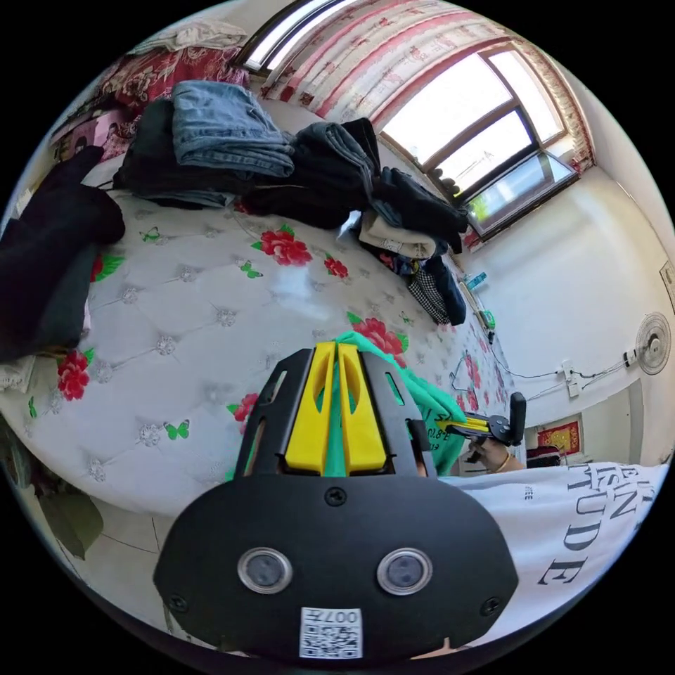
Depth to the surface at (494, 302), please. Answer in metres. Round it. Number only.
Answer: 2.02
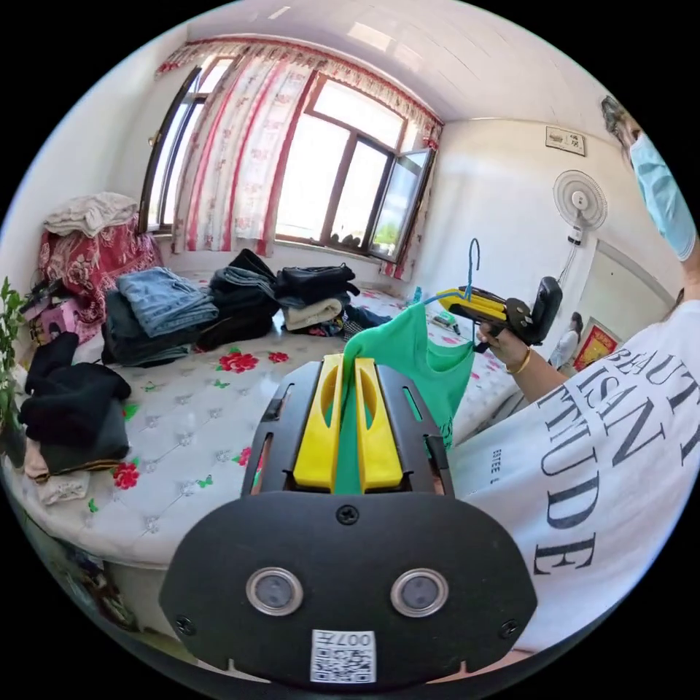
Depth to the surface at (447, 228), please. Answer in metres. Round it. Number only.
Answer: 2.24
